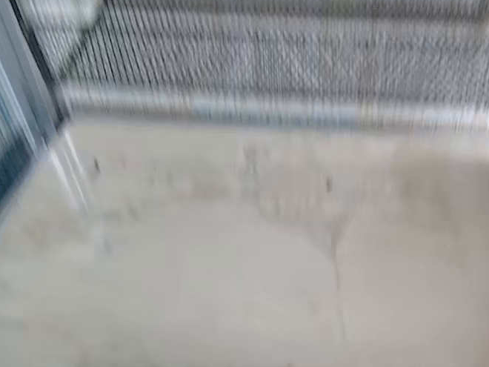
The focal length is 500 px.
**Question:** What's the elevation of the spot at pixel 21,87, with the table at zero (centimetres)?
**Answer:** 3.2 cm

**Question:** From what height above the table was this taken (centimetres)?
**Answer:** 25.1 cm

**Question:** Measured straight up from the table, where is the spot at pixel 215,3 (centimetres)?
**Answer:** 8.8 cm

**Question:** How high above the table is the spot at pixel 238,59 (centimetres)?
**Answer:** 4.9 cm

